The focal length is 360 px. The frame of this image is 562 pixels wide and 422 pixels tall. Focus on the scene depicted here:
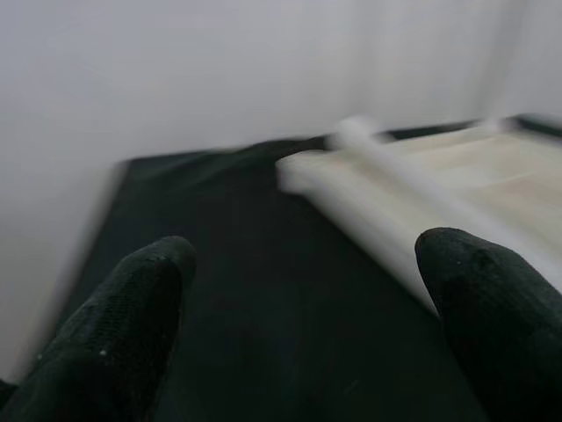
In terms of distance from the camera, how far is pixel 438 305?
0.294ft

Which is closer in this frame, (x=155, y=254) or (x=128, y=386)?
(x=128, y=386)

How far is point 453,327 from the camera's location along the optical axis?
0.08m

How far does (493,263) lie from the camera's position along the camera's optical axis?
0.07 metres

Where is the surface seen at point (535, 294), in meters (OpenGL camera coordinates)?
(0.045, -0.015, -0.063)

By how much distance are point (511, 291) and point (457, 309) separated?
0.01 metres

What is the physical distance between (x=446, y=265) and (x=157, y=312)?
0.210ft

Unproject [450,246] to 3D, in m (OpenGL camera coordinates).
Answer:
(0.039, -0.009, -0.084)

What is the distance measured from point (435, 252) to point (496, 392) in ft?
0.11

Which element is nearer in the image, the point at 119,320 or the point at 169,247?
the point at 119,320

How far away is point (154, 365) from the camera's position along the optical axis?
68 mm

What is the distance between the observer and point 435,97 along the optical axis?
0.78 m

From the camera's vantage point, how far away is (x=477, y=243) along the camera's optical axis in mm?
80

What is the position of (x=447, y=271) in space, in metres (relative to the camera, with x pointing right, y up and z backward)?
(0.037, -0.014, -0.080)

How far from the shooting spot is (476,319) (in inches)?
2.74

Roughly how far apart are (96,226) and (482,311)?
42.0 centimetres

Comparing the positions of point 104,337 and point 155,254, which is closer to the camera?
point 104,337

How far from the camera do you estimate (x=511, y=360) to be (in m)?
0.06

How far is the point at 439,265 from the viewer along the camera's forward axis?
0.278ft

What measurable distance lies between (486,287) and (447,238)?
0.065 feet
